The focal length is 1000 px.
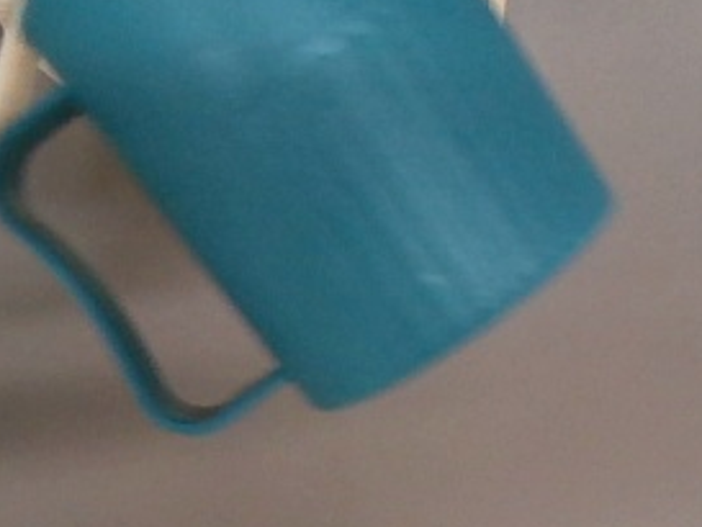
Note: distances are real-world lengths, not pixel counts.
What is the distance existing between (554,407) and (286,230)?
37.1 cm

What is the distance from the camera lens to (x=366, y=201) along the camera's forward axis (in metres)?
0.166

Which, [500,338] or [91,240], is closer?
[91,240]

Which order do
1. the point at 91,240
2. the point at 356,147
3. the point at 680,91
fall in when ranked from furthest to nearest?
the point at 680,91 → the point at 91,240 → the point at 356,147

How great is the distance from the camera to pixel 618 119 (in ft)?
1.587

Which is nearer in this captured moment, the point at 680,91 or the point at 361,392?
the point at 361,392

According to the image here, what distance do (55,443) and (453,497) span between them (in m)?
0.201

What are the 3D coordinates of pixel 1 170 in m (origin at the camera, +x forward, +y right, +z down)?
(0.260, -0.090, -0.023)

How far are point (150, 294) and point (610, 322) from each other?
23.2 centimetres

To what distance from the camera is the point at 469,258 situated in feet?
0.550

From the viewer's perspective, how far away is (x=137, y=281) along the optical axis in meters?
0.440

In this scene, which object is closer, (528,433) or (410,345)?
(410,345)

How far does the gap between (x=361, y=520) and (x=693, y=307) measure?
20.7 centimetres

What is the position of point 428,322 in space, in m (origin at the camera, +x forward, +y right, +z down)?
(0.168, 0.013, 0.010)

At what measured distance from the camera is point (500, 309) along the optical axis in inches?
6.65

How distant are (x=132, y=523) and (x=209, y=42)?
35.1 centimetres

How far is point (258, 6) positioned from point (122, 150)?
38 millimetres

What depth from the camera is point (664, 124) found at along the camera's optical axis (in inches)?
19.32

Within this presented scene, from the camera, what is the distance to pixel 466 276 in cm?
16.8

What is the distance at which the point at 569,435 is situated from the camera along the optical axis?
0.519 meters

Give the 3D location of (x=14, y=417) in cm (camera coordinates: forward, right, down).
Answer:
(43.9, -14.9, 6.9)

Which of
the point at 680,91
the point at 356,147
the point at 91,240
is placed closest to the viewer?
the point at 356,147

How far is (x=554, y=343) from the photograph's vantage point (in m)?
0.503
